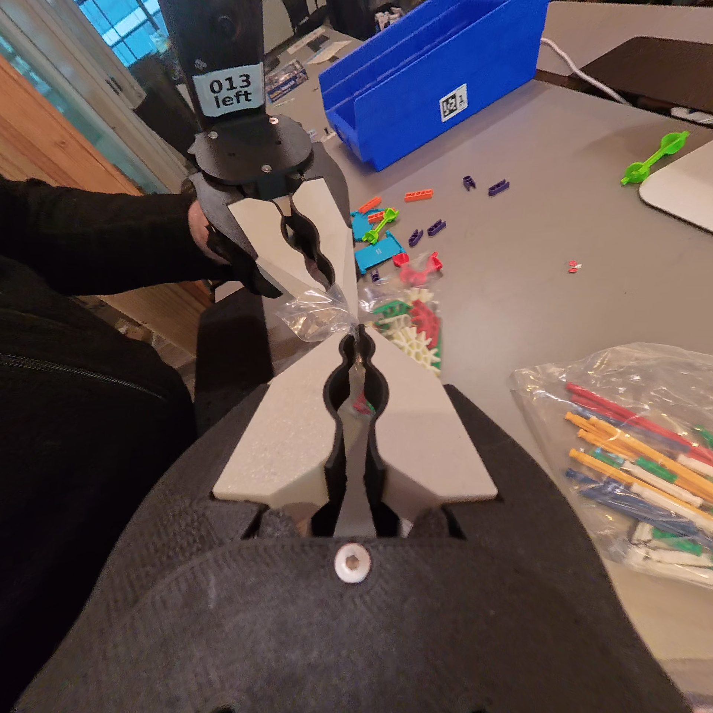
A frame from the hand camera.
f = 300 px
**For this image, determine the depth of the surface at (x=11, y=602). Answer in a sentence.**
The z-distance from the camera to the surface at (x=11, y=602) is 15.7 cm.

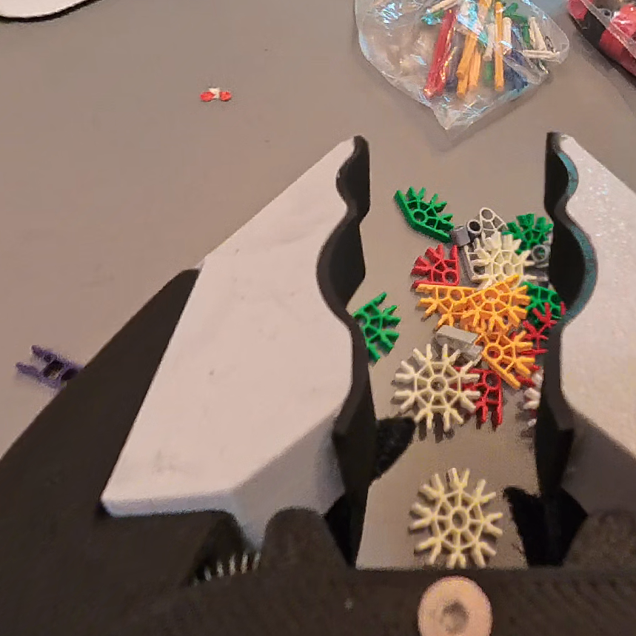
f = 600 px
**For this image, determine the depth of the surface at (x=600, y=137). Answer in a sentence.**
The z-distance from the camera to the surface at (x=600, y=137) is 35.4 cm.

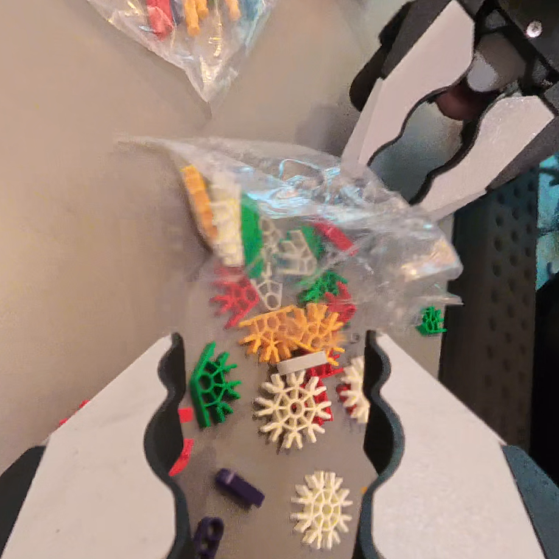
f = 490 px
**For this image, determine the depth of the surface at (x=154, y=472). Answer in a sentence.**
The z-distance from the camera to the surface at (x=154, y=472) is 8.0 cm.

